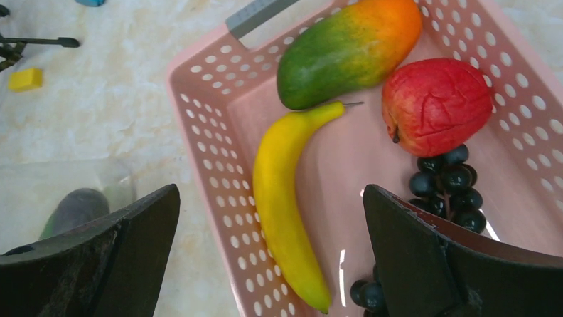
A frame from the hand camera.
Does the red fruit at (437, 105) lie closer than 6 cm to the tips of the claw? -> No
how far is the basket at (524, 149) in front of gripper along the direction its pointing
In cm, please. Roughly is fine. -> 4 cm
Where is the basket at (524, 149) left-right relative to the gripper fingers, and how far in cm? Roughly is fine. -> 16 cm right
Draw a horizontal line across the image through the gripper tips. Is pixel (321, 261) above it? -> No
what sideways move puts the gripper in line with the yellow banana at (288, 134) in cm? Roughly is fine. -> 1 cm right
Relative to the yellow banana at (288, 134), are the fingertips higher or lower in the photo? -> Lower
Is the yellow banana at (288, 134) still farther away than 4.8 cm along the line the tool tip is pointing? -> Yes
